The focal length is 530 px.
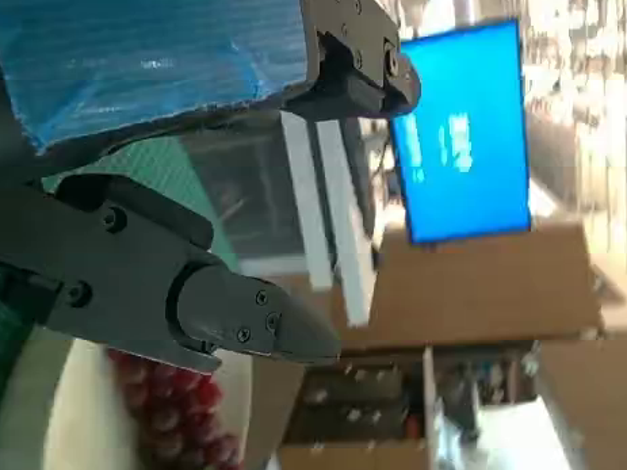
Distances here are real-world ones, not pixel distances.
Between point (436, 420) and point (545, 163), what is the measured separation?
2.96 meters

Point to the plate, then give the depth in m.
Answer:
[42,455], 0.233 m

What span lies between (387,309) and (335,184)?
2.65m

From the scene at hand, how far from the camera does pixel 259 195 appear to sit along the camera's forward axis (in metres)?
1.64

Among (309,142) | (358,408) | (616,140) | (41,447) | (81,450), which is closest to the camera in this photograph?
(41,447)

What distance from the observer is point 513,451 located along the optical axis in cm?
296.9

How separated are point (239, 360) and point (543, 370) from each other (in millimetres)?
3006

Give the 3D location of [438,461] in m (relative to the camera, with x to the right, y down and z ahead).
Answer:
(0.610, 1.105, 2.624)

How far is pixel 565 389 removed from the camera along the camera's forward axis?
2.90m

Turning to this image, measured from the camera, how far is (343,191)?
1305 mm

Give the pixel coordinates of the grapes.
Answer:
(169,405)

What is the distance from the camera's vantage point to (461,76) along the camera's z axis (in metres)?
1.29

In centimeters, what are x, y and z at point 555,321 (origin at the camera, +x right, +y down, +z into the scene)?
(159.5, 56.8, 347.6)

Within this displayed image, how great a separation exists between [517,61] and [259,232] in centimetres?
89.4

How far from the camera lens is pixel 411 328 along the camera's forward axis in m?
3.70

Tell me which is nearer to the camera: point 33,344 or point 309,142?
point 33,344

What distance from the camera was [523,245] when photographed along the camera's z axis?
12.541ft

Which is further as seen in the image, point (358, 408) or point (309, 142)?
point (358, 408)

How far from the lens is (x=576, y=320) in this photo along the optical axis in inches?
135.75
